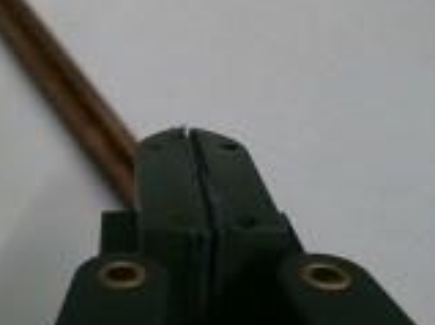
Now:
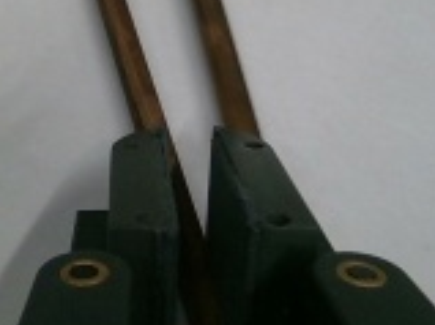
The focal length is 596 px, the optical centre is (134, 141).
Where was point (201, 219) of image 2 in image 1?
hidden
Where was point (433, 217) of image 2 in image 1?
hidden
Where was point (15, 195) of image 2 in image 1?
out of view
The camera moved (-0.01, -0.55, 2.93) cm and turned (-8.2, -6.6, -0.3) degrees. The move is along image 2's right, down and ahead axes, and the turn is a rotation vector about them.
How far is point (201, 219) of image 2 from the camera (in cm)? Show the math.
Same point in image 1: hidden, so can't triangulate
Estimated depth ≈ 9.7 cm
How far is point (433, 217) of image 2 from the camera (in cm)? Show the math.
Same point in image 1: hidden, so can't triangulate
Estimated depth ≈ 12.0 cm
